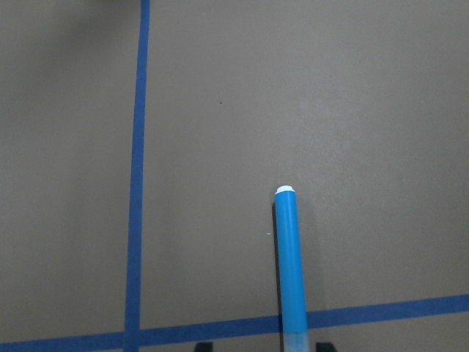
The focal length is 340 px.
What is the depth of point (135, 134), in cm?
29.3
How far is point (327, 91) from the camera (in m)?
0.303
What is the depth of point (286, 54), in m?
0.328
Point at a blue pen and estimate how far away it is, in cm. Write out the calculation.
Location: (295, 340)
Edge pixels: (279, 269), (301, 268)
Apparent span = sqrt((301 - 279)**2 + (269 - 268)**2) = 22 px
Actual span ~ 1.4 cm
Depth = focal length * actual span / apparent span = 340 * 1.4 / 22 = 21.6 cm
